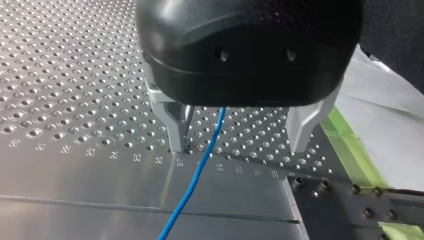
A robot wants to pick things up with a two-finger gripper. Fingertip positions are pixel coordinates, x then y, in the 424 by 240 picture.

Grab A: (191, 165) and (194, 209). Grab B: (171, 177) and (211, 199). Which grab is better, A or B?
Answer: B

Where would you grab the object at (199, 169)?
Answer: [[184, 174], [208, 183]]

